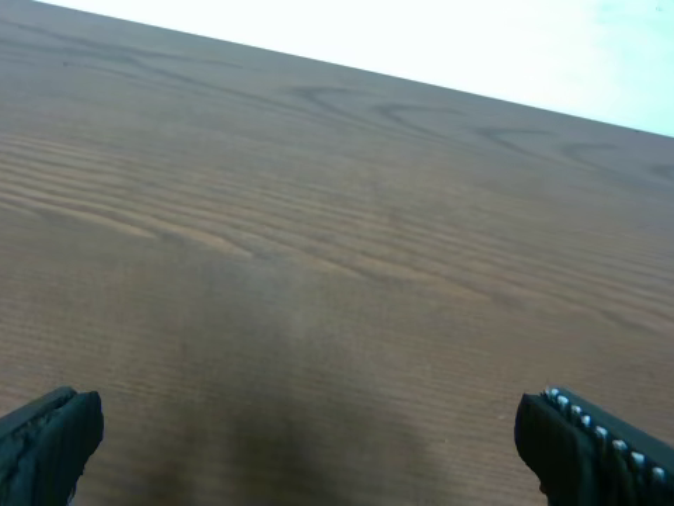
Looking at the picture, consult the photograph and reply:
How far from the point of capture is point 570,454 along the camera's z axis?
0.276 feet

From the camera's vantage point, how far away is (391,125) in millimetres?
459

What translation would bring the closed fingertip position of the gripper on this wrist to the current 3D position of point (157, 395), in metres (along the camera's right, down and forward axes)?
(-0.079, 0.033, 0.115)

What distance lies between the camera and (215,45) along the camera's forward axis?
0.52 m

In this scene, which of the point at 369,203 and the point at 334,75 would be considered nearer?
the point at 369,203

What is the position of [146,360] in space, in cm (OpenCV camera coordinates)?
(-9.5, 5.3, 22.1)

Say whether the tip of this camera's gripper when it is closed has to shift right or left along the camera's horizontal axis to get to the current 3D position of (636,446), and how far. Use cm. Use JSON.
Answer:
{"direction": "right", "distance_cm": 5.1}

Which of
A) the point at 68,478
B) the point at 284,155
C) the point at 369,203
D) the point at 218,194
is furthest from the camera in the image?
the point at 284,155

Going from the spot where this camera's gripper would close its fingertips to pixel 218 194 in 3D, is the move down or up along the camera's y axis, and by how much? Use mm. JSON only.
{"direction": "up", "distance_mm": 76}

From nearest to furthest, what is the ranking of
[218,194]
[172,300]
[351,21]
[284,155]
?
[172,300], [218,194], [284,155], [351,21]

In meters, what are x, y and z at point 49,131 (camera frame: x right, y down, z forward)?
(-0.223, -0.094, 0.340)

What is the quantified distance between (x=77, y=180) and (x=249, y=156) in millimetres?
128

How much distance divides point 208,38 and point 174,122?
0.20 meters

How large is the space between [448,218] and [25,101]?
35.8 centimetres

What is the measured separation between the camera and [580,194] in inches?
17.14

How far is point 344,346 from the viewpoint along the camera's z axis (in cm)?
25.3

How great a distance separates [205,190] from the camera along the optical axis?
1.072 feet

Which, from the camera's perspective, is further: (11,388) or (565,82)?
(565,82)

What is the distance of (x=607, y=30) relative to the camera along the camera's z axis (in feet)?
1.67

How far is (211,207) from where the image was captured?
0.32 meters

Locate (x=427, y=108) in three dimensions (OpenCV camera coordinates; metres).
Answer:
(0.098, -0.157, 0.503)

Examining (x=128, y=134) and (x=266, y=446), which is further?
(x=128, y=134)

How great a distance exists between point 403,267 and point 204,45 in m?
0.37

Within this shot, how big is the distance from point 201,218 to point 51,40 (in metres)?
0.32

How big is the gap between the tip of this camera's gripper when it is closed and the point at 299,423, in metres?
0.13

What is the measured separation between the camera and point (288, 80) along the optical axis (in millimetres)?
486

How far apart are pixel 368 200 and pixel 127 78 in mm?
266
